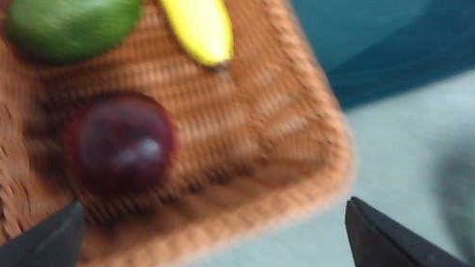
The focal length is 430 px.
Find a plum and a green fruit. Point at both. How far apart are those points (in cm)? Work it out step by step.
Plum: pixel (122, 143), depth: about 22.8 cm
Green fruit: pixel (74, 11), depth: about 25.1 cm
Difference across the image: about 8.1 cm
Depth difference = 25.1 - 22.8 = 2.3 cm
Distance = sqrt(difference across the image^2 + depth difference^2) = sqrt(8.1^2 + 2.3^2) = 8.4 cm
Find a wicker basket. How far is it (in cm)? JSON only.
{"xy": [286, 156], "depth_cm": 28.0}
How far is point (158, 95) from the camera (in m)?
0.30
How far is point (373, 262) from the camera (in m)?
0.10
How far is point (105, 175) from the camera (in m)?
0.23
